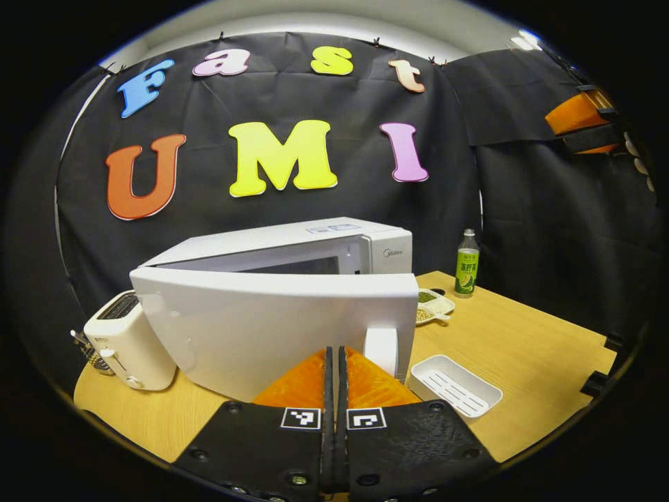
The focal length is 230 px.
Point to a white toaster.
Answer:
(125, 341)

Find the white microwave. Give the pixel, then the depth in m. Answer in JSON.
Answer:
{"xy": [344, 240], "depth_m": 0.316}

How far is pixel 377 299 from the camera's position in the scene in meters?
0.14

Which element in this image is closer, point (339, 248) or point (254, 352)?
point (254, 352)

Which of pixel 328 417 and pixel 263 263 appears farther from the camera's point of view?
pixel 263 263

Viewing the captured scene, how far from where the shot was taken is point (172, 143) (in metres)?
0.48

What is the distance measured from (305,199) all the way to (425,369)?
62.5 cm

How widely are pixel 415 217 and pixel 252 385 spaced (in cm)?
79.5

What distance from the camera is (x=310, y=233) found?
34.7cm

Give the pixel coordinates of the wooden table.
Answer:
[525,349]

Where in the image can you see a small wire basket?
[85,346]

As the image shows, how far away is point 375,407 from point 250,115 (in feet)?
2.70

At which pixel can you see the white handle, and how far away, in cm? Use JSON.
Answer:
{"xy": [380, 349], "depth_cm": 12.5}

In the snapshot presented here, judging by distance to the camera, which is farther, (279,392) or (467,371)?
(467,371)

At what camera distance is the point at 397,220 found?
0.79m

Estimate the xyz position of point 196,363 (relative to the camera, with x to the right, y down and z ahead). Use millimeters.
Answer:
(-168, 153, 199)

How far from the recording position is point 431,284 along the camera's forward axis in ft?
2.09

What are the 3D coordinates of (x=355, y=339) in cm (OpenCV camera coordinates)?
(1.4, 7.2, 14.8)

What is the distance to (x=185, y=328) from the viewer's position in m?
0.17

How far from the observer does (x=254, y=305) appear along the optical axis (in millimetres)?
148

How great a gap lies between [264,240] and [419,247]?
668 millimetres

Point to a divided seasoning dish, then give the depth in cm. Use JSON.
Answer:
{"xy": [432, 307], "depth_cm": 48.2}

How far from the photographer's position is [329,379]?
0.10 m
